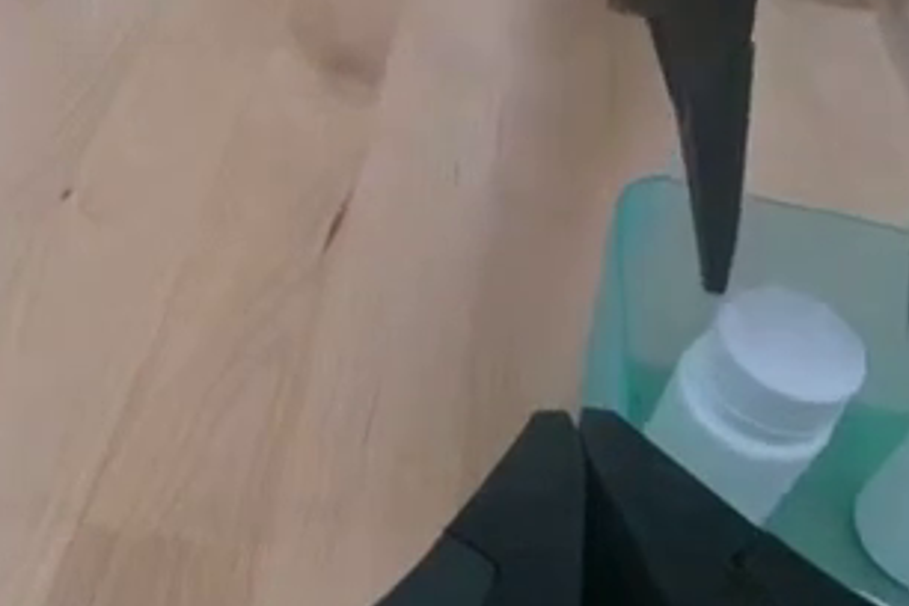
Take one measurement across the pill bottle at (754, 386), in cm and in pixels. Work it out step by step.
Actual size ≈ 3.9 cm
Edges: (695, 342), (828, 442)
Size in the image = √((828 − 695)² + (442 − 342)²) = 166 px
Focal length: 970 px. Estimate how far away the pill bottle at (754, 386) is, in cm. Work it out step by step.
Depth = focal length × actual size ÷ size in the image = 970 × 3.9 ÷ 166 = 22.8 cm
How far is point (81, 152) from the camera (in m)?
0.328
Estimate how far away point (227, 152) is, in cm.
34.1
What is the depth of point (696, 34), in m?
0.198
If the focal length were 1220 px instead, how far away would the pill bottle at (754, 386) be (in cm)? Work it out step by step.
Depth = focal length × actual size ÷ size in the image = 1220 × 3.9 ÷ 166 = 28.7 cm
